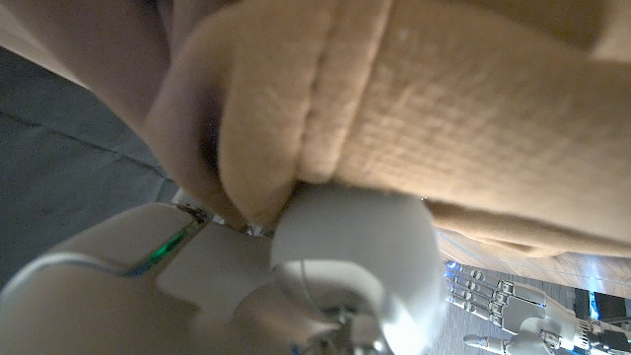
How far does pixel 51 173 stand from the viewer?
47.8cm

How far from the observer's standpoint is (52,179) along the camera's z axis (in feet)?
1.563
